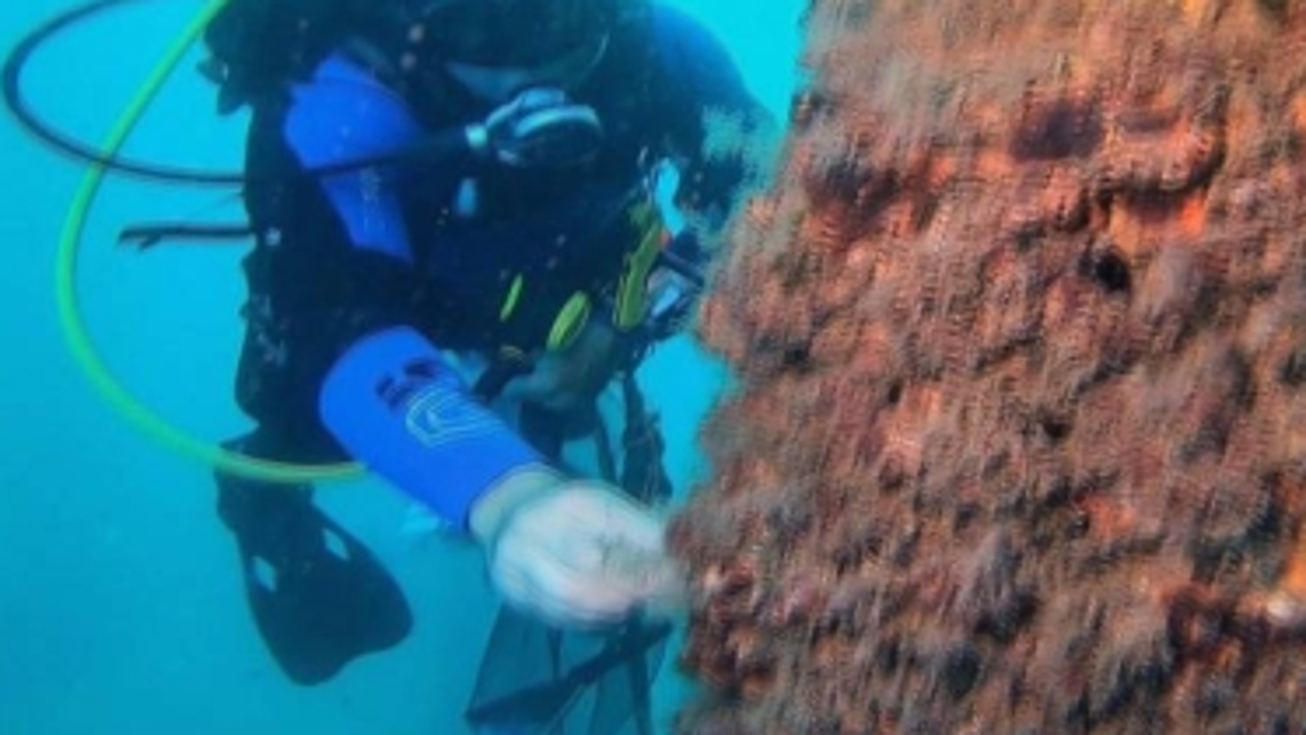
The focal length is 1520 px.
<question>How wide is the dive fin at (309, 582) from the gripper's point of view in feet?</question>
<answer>0.6 ft</answer>
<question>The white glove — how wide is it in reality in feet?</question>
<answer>0.4 ft</answer>
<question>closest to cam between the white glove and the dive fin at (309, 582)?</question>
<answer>the white glove</answer>
